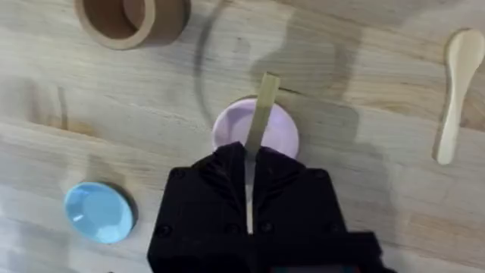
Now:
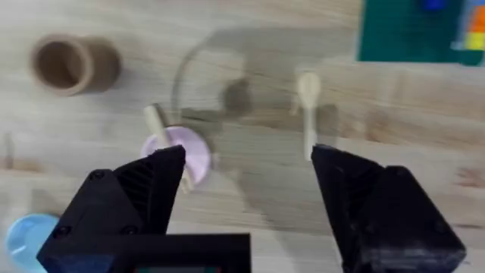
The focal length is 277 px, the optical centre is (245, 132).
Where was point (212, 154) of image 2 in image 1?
[302, 139]
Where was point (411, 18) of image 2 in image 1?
out of view
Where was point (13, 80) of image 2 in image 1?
[63, 24]
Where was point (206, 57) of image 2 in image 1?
[310, 0]
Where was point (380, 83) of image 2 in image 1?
out of view
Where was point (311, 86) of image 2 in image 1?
[470, 54]
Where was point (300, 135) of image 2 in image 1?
[434, 126]
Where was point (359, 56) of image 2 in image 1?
out of view
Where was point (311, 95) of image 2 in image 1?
[466, 69]
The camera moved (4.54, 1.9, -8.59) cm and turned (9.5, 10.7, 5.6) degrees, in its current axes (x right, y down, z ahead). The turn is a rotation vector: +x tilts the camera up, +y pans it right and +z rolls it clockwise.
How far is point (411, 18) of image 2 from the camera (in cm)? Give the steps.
In image 1: out of view, so can't triangulate
Estimated depth ~ 32.4 cm
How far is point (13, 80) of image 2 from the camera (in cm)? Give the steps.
In image 1: (63, 24)
Lens distortion: small
With the camera's turn undone = (63, 24) rotated by (-9.5, -10.7, -5.6) degrees = (-20, 84)
Parallax in x = -20 - 13 = -33 px
Pixels from centre = -20 - 245 = -265 px
Depth = (focal length * move right - pixels from centre * move ahead) / parallax = (277 * 4.54 - (-265) * (-8.59)) / (-33) = (1257.58 - 2276.35) / (-33) = -1018.77 / (-33) = 30.9 cm
